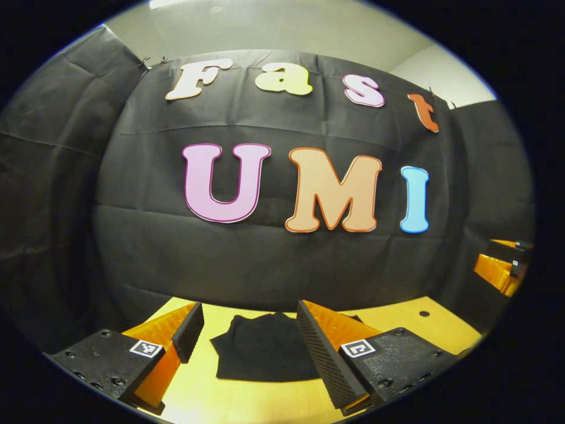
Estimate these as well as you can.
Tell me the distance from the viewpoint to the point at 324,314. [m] Approx. 0.110 metres
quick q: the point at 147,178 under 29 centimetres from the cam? Nope
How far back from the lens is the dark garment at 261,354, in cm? Approx. 33.3 centimetres
